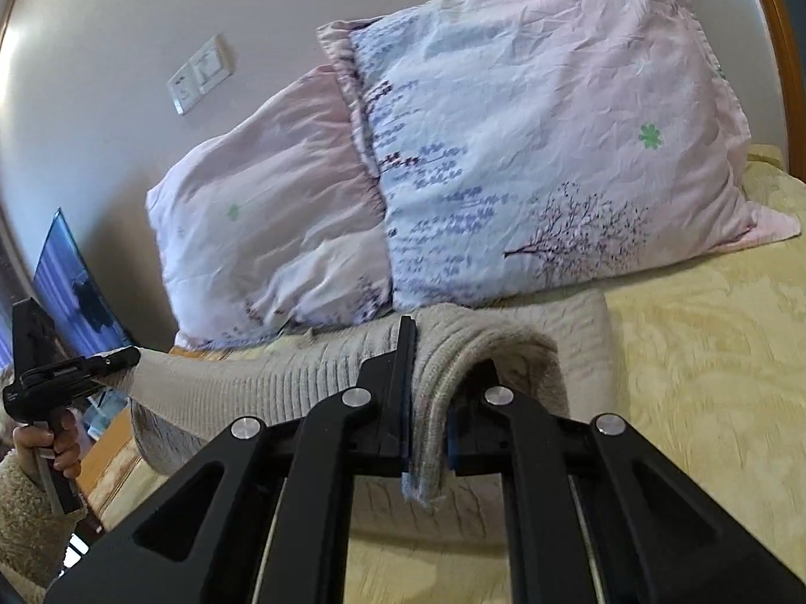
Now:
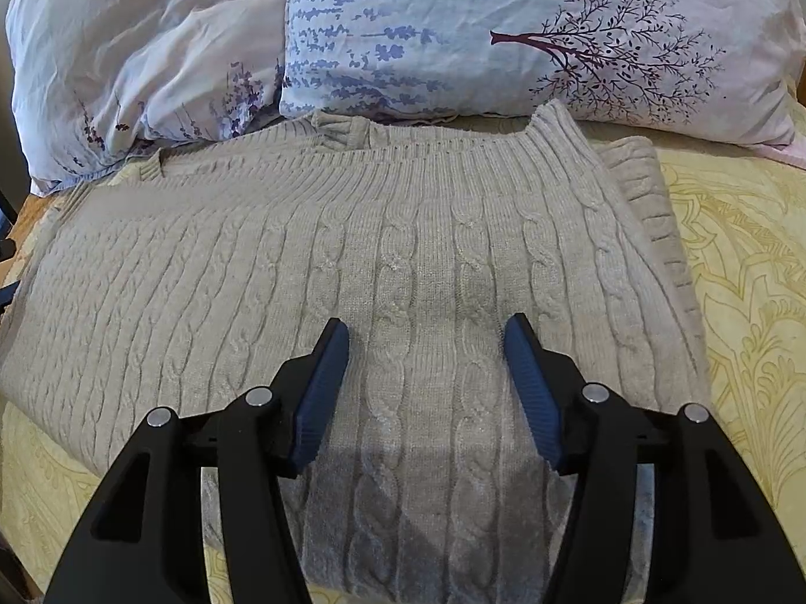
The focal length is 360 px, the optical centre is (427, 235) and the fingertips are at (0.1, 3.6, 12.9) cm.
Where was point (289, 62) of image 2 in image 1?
[395, 277]
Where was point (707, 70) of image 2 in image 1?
[637, 227]
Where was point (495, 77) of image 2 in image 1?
[511, 275]
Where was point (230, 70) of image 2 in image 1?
[359, 282]
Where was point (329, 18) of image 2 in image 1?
[415, 252]
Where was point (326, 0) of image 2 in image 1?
[411, 241]
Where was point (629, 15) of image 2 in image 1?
[576, 216]
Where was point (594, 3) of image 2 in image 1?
[554, 217]
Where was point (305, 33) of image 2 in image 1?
[402, 261]
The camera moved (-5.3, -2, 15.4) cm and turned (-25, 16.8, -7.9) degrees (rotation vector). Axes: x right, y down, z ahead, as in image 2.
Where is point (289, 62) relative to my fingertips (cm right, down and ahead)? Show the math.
Same point in image 1: (395, 277)
Lens distortion: too large to triangulate
Depth ≈ 21.2 cm
Right of the camera ≈ -9.4 cm
Down from the camera ≈ -11.8 cm
Offset = (right, down, depth) − fingertips = (-9.4, -11.8, 21.2) − (0.1, 3.6, 12.9) = (-9.5, -15.4, 8.3) cm
Is that point where the fingertips would close? no
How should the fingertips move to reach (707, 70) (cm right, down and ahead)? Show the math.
Same point in image 1: (637, 227)
Lens distortion: too large to triangulate
Depth ≈ 14.5 cm
Right of the camera ≈ 16.3 cm
Down from the camera ≈ -9.6 cm
Offset = (right, down, depth) − fingertips = (16.3, -9.6, 14.5) − (0.1, 3.6, 12.9) = (16.2, -13.2, 1.6) cm
Is that point where the fingertips would close? no
